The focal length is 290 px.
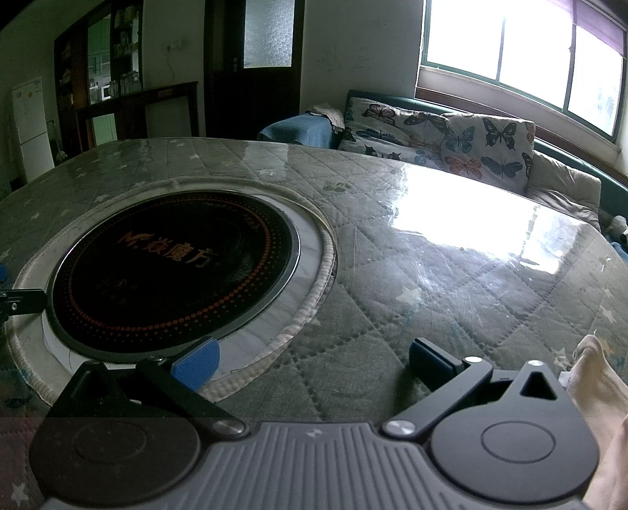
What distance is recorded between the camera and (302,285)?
207 mm

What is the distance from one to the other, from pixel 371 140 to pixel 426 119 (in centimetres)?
36.1

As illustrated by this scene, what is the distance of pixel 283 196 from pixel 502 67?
2.654 meters

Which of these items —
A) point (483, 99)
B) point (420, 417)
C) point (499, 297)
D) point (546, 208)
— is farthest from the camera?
point (483, 99)

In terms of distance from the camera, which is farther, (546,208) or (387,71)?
(387,71)

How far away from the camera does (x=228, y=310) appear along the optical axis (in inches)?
7.21

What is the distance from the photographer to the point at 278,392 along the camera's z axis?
0.136 m

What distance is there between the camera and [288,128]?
117.2 centimetres

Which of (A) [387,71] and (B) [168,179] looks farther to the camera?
(A) [387,71]

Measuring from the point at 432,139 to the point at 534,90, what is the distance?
1.498 metres

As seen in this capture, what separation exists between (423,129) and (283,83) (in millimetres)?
1217

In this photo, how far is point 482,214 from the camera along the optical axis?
32.1cm

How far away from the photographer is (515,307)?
0.191 metres

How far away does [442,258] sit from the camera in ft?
0.775

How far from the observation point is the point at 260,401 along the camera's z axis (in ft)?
0.431

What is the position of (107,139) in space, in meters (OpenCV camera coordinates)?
(-2.710, -1.715, 2.795)

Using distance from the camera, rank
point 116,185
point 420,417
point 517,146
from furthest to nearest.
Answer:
point 517,146 → point 116,185 → point 420,417

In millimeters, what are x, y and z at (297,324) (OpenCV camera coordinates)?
(-11, 32, 174)

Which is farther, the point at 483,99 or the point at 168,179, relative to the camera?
the point at 483,99

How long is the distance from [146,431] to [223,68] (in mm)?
2754

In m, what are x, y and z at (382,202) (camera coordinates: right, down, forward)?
(0.075, -0.077, 0.316)

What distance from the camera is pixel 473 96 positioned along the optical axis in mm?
1809

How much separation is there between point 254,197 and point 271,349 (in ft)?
0.665
